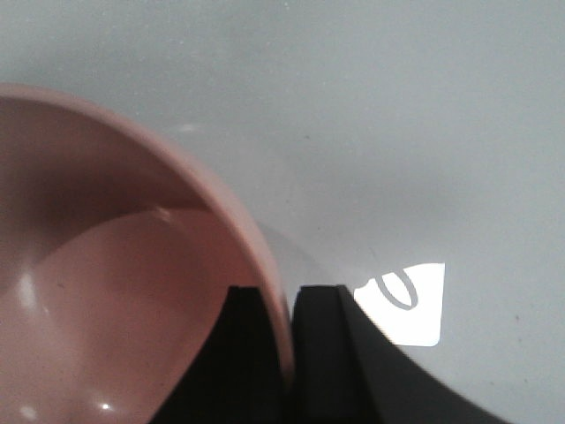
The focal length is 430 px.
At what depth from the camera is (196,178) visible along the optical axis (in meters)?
0.175

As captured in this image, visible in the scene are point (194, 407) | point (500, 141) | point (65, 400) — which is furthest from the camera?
point (500, 141)

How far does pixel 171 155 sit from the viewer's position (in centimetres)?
17.5

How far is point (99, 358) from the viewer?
163mm

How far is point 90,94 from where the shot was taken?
187 millimetres

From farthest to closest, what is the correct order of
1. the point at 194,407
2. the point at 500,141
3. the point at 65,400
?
the point at 500,141 → the point at 65,400 → the point at 194,407

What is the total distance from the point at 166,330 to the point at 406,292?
0.099m

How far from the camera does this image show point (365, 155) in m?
0.181

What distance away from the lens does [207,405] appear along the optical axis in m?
0.071

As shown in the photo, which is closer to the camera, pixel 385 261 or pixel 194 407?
pixel 194 407

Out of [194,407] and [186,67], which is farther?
[186,67]

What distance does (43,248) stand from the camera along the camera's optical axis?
6.40 inches

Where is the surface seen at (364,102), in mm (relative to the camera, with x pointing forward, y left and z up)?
(179, -35, 41)

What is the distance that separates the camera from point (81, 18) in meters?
0.184

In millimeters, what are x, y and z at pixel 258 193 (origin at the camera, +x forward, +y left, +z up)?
(185, 9, 4)

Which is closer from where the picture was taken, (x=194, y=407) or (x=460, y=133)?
(x=194, y=407)

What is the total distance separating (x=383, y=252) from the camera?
185 millimetres

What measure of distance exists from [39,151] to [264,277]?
0.284 ft

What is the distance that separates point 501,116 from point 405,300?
0.279ft

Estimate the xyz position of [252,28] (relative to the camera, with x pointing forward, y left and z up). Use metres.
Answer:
(0.179, 0.011, 0.071)

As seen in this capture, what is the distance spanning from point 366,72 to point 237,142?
0.198 feet

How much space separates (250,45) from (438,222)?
0.350 feet

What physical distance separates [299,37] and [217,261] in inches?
3.77
